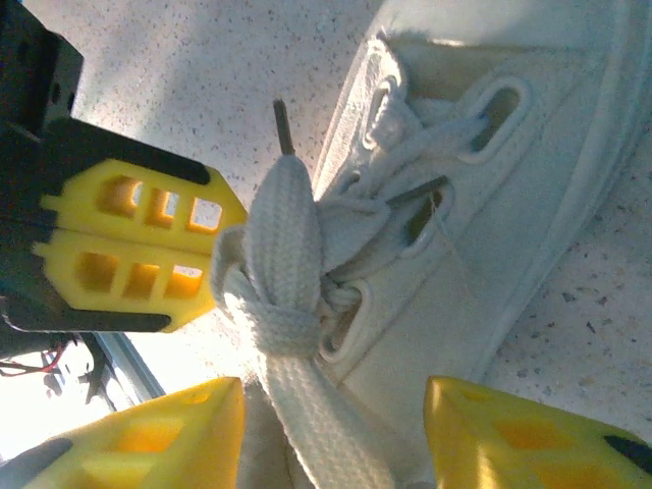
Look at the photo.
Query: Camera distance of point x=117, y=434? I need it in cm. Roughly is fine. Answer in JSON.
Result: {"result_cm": 7}
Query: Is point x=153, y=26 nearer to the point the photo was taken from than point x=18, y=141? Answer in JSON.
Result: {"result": false}
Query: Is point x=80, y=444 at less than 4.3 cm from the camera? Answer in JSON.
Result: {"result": false}
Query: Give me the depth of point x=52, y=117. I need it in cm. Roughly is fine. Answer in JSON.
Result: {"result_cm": 12}
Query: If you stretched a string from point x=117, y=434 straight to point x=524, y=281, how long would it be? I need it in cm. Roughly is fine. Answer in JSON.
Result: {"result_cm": 11}
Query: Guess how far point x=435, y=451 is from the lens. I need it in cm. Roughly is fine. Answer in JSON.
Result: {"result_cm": 8}
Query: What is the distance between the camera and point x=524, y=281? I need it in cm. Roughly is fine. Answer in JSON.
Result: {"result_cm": 11}
